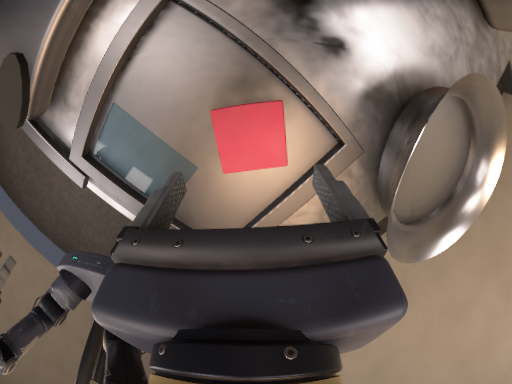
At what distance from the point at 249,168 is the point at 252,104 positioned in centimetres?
9.5

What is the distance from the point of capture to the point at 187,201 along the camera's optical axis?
0.331 m

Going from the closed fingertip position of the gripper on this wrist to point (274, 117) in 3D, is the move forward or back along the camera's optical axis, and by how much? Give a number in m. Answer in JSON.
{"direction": "forward", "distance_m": 0.089}

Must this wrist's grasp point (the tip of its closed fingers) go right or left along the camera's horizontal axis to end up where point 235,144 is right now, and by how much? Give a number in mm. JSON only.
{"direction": "left", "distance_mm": 22}

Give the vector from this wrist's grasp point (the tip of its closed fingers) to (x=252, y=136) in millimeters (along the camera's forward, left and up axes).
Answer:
(103, -2, 65)

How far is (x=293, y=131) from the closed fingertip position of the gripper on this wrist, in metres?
0.146

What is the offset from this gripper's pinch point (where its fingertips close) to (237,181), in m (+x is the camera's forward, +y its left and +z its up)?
(0.150, 0.023, 0.005)

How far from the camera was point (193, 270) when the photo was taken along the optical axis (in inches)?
2.39

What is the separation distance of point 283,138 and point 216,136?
0.310 feet

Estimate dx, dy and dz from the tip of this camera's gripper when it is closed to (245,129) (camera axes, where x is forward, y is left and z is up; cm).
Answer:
(9.8, 0.8, 7.4)

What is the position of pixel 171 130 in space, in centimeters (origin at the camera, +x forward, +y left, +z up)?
(26.3, 12.5, 9.1)

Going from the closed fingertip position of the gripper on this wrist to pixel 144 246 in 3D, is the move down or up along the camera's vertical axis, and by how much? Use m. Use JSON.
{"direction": "down", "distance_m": 0.034}

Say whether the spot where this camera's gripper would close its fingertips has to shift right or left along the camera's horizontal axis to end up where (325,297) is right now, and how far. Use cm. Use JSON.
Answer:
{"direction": "right", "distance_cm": 2.7}

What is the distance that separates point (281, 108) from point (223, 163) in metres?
0.116

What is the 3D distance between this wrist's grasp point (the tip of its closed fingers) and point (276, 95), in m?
0.148

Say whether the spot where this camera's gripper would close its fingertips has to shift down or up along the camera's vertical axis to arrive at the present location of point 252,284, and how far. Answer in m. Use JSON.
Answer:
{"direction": "down", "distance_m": 0.040}

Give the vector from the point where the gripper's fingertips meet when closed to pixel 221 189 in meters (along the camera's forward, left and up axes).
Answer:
(0.157, 0.050, -0.008)

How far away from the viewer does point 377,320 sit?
0.041m

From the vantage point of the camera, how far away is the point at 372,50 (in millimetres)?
212

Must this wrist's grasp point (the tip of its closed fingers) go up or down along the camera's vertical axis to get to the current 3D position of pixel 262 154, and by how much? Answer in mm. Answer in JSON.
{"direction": "up", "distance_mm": 42}
